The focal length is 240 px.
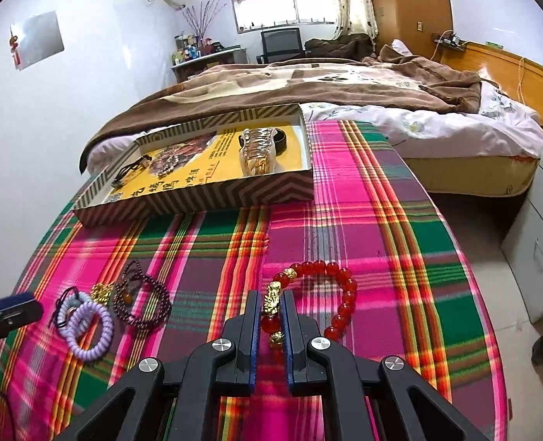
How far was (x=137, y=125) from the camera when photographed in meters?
0.705

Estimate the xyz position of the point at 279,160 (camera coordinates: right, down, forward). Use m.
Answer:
(0.010, -0.076, 0.294)

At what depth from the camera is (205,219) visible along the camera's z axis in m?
0.234

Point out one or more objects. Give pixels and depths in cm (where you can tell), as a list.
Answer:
- striped box tray [200, 203]: 23.5 cm
- plaid tablecloth [386, 249]: 17.3 cm
- gold charm [100, 293]: 17.6 cm
- red bead bracelet [341, 284]
- brown blanket [308, 79]
- dark bead necklace [142, 300]

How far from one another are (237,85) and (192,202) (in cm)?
93.8

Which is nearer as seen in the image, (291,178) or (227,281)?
(227,281)

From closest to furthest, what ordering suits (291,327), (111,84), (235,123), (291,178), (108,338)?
(291,327), (108,338), (291,178), (235,123), (111,84)

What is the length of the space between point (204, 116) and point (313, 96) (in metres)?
0.355

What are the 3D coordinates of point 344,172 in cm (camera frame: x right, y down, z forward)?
(8.3, -5.5, 26.0)

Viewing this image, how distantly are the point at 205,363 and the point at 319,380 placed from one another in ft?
0.120

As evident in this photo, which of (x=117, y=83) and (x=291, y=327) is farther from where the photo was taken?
(x=117, y=83)

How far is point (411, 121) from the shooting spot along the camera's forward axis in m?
0.538

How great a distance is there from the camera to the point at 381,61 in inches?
57.64

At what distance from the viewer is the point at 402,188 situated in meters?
0.225

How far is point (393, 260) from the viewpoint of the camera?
0.164 m

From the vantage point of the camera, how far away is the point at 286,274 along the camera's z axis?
14.9cm

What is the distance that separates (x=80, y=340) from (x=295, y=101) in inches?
28.65

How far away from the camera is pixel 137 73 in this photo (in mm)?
1583
